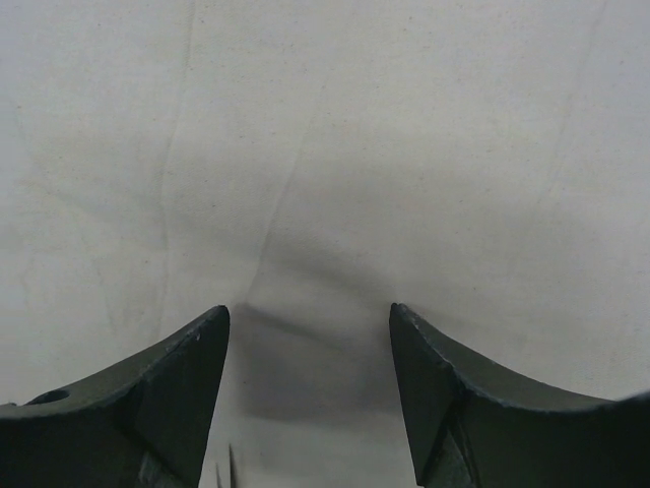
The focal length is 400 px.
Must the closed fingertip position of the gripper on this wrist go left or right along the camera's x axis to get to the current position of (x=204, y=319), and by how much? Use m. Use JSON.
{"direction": "left", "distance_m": 0.032}

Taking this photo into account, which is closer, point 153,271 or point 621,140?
point 621,140

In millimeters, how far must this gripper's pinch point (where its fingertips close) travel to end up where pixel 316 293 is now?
8

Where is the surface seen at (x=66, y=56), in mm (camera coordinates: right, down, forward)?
(-101, -73, 149)

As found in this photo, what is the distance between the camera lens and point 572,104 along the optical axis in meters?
0.133

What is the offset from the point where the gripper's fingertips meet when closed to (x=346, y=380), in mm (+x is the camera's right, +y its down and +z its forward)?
(14, 28, 6)

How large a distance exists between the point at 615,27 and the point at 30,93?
21.3 centimetres

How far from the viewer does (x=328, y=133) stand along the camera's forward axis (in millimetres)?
142

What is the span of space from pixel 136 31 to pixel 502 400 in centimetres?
16.6

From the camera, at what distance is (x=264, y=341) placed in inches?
6.12

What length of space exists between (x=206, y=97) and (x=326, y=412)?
129 mm

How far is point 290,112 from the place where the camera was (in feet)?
0.469

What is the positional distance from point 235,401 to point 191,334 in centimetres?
6.4

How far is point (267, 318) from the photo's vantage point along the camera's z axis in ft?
0.505

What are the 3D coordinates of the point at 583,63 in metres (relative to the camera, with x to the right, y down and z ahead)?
(0.085, -0.062, 0.131)

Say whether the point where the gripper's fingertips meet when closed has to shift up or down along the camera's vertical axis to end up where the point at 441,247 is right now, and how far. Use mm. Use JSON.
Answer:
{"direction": "up", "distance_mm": 24}

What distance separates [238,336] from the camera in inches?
6.15

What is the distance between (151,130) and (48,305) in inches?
3.40

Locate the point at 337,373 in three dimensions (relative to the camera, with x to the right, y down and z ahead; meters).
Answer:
(0.002, 0.049, 0.154)

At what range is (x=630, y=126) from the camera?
0.132m

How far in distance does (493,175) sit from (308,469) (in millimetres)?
136

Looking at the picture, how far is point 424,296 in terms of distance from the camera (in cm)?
14.7

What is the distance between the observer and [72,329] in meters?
0.164
